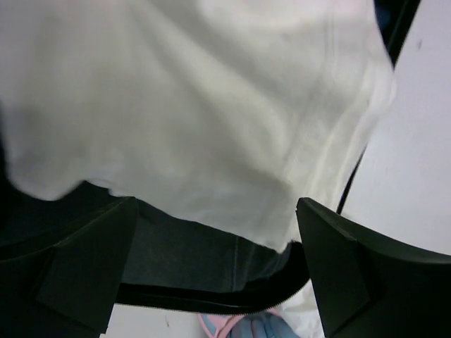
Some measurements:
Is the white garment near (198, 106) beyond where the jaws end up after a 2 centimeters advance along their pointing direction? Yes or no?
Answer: yes
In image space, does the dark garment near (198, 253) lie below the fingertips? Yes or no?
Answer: Yes.
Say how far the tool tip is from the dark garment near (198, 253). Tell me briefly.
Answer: Approximately 7.6 centimeters.
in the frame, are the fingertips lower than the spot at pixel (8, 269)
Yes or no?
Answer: No.
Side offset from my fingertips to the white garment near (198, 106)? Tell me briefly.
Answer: Just about 1.1 centimeters to the left.
